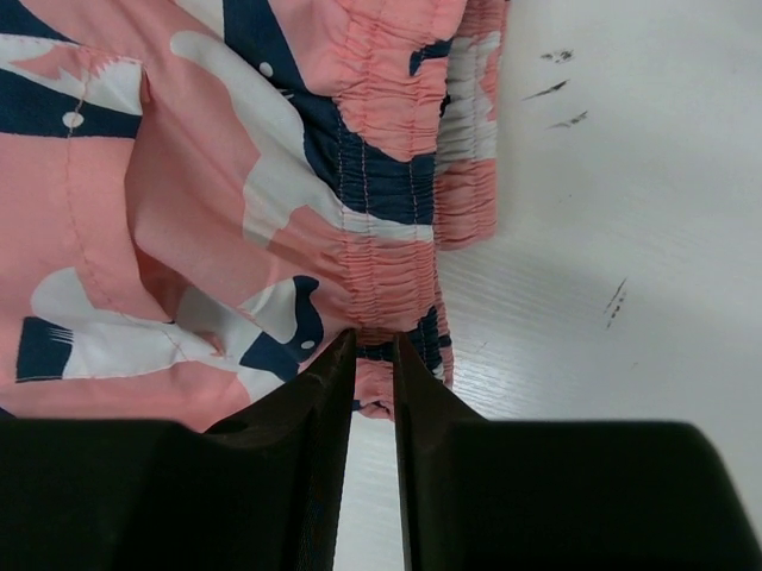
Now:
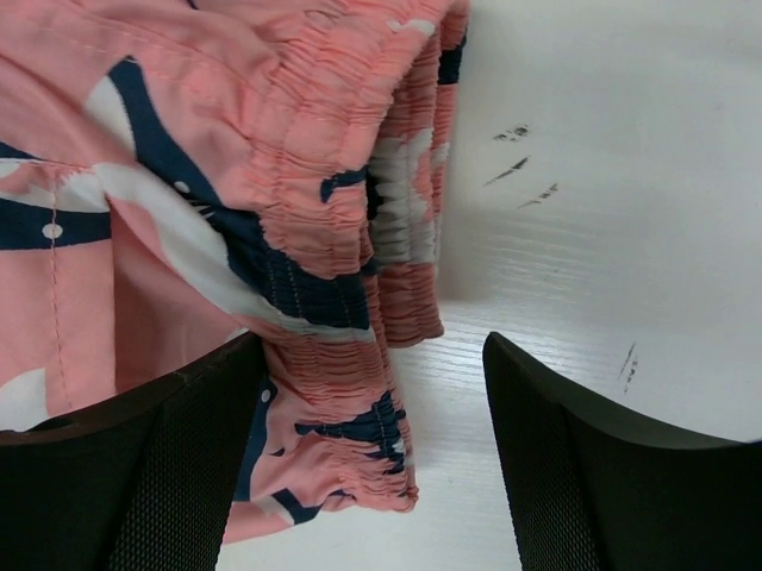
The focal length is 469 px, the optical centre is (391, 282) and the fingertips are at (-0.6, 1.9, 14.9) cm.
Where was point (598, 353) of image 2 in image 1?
[591, 284]
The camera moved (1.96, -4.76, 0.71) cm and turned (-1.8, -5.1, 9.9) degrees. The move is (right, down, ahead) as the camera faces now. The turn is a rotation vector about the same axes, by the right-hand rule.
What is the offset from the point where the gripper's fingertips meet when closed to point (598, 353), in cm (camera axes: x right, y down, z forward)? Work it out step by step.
Same point in image 1: (591, 284)
Lens distortion: small
Without the rotation = (591, 284) rotated by (1.8, 5.1, -9.9) degrees = (638, 229)
Shift in y = 229 - 353 = -124 px
Pixels from centre = 229 - 282 = -53 px
Depth = (focal length × move down - pixels from centre × move ahead) / shift = (469 × (-4.76) - (-53) × 0.71) / (-124) = (-2232.44 - (-37.63)) / (-124) = -2194.81 / (-124) = 17.7 cm
Right of the camera = (x - centre x) × depth / focal length = (598 - 391) × 17.7 / 469 = 7.8 cm
Down from the camera = (y - centre y) × depth / focal length = (353 - 282) × 17.7 / 469 = 2.7 cm
Offset = (right, down, depth) - fingertips = (7.8, 2.7, 17.7) - (-0.6, 1.9, 14.9) = (8.4, 0.8, 2.8) cm
Would the fingertips close on that exact spot? no
